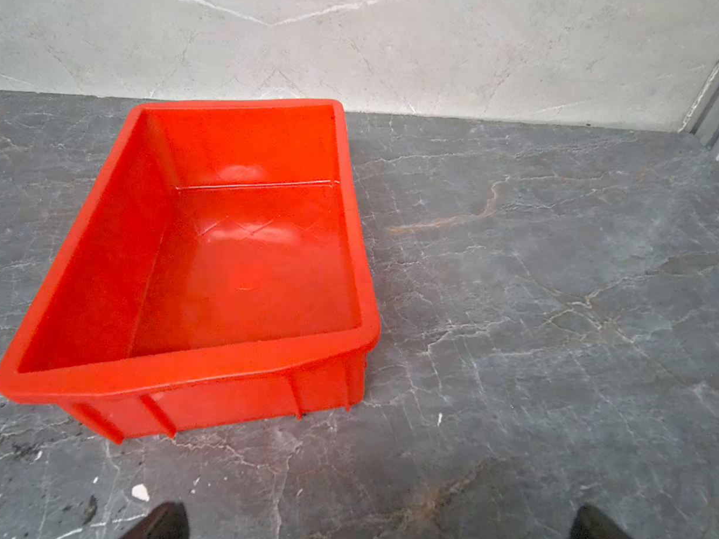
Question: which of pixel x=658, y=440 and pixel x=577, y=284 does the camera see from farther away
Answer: Pixel x=577, y=284

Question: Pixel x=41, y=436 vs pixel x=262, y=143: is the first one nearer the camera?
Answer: Yes

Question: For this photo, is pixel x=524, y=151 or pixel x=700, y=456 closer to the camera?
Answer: Pixel x=700, y=456

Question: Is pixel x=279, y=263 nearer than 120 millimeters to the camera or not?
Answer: No

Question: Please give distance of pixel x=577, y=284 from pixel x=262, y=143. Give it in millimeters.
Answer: 227 millimeters

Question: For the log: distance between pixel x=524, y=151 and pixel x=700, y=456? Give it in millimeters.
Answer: 257 millimeters

